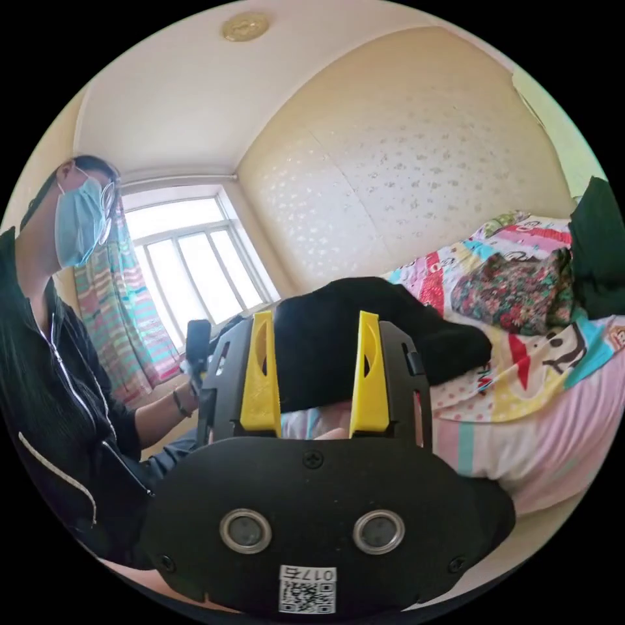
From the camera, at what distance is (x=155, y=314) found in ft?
4.559

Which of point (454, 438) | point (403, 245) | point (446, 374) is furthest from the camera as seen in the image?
point (403, 245)

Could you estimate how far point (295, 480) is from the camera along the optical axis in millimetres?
39

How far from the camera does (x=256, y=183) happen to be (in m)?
2.324

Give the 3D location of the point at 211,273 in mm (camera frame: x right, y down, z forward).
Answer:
(-1404, -624, 2235)

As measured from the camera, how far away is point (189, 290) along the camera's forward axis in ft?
6.444

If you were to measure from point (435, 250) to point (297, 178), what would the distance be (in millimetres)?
1867

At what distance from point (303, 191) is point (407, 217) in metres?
1.327

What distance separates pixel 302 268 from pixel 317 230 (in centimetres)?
61.3

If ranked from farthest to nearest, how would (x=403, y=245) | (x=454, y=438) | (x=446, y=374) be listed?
(x=403, y=245)
(x=446, y=374)
(x=454, y=438)

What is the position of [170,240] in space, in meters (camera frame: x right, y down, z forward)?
(-1.927, -1.057, 1.870)

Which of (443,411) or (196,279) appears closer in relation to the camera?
(443,411)

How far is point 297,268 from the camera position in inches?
103.91

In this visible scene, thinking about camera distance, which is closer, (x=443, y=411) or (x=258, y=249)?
(x=443, y=411)

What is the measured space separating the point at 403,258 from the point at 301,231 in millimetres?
1363

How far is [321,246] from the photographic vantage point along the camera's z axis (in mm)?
2229

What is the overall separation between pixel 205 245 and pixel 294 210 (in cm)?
137.3

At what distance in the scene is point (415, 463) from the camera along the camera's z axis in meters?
0.040

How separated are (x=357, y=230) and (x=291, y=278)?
51.32 inches

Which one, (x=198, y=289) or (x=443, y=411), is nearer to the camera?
(x=443, y=411)

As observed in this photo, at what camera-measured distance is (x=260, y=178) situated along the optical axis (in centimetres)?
223.6

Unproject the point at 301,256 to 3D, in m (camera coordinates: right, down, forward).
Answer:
(-0.174, -0.887, 2.501)

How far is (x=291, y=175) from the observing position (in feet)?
6.413
